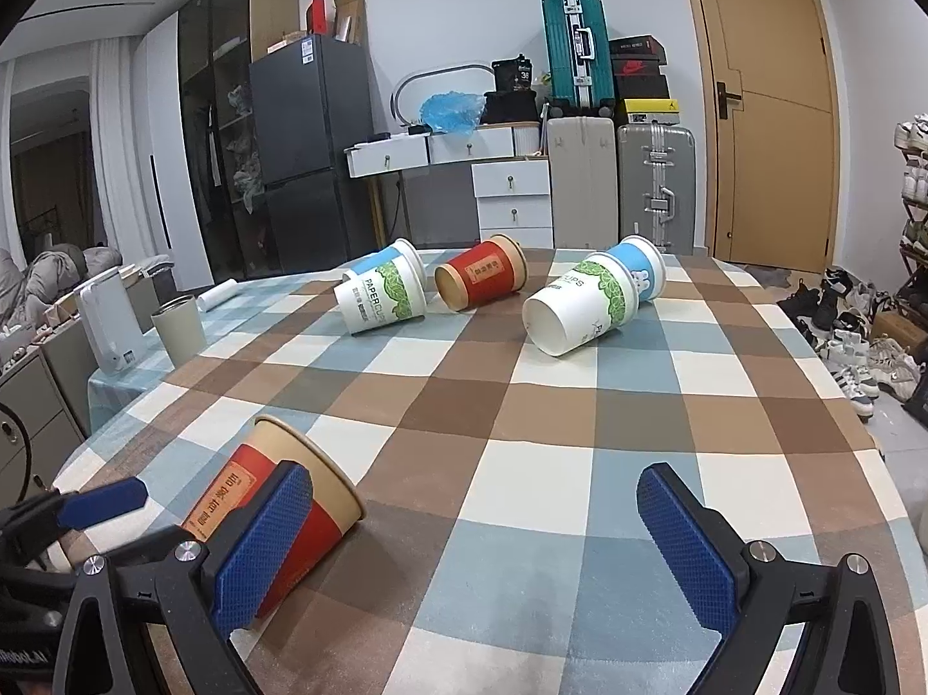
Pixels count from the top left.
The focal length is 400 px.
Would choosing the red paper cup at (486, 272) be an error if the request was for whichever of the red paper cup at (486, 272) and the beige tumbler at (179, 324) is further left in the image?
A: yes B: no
A: yes
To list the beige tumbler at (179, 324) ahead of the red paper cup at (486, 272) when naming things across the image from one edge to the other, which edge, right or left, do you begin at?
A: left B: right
A: left
